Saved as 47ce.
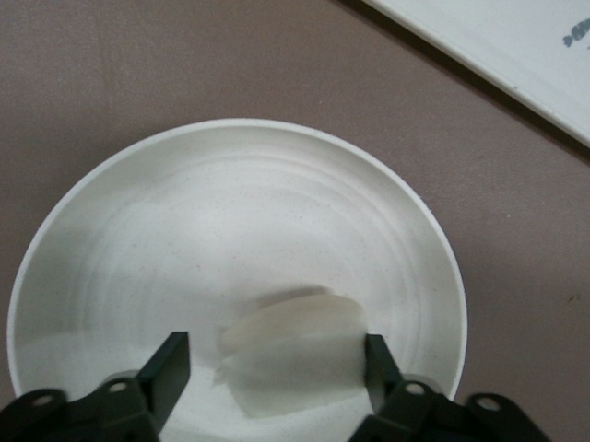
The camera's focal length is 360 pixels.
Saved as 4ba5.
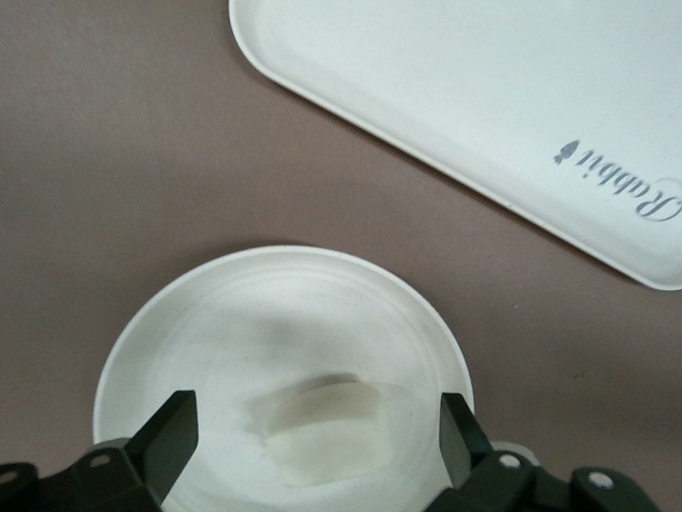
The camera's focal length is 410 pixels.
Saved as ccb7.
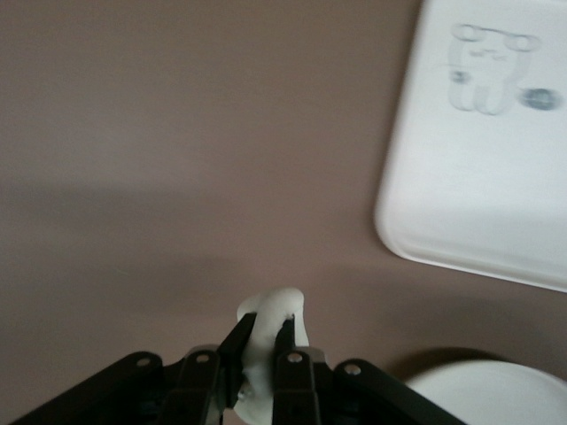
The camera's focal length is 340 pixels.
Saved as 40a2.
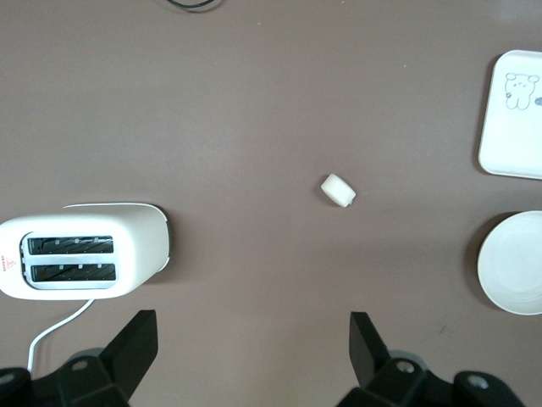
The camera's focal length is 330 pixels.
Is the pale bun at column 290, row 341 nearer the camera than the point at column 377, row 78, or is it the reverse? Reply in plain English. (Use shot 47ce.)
Looks like the pale bun at column 290, row 341.
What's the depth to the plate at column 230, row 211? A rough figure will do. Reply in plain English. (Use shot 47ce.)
166 millimeters.
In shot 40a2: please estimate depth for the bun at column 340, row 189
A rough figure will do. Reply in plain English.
Approximately 587 millimeters.
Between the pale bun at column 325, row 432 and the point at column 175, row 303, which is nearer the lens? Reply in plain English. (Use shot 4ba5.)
Going with the point at column 175, row 303.
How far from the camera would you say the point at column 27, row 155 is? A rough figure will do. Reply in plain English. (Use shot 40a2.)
Roughly 622 millimeters.
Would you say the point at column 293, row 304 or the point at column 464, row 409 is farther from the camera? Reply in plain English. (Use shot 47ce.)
The point at column 293, row 304 lies farther out.
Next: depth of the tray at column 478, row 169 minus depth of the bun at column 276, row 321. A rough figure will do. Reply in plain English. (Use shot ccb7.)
118 millimeters behind.
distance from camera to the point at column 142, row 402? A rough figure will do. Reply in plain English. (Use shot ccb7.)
104 millimeters from the camera.
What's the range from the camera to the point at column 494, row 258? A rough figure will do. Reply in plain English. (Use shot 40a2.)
Depth: 630 millimeters.
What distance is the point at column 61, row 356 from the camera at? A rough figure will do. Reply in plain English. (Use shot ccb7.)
Approximately 293 millimeters.
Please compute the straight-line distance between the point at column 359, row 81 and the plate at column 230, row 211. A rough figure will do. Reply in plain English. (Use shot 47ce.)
Roughly 85 millimeters.
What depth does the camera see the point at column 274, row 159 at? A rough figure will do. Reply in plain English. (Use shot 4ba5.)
That's 218 millimeters.
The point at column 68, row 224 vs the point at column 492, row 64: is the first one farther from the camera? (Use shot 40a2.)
No.
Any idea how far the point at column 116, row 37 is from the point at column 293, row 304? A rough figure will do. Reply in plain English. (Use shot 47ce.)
About 140 millimeters apart.
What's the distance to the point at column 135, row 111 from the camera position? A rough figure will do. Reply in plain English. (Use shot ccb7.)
That's 273 millimeters.
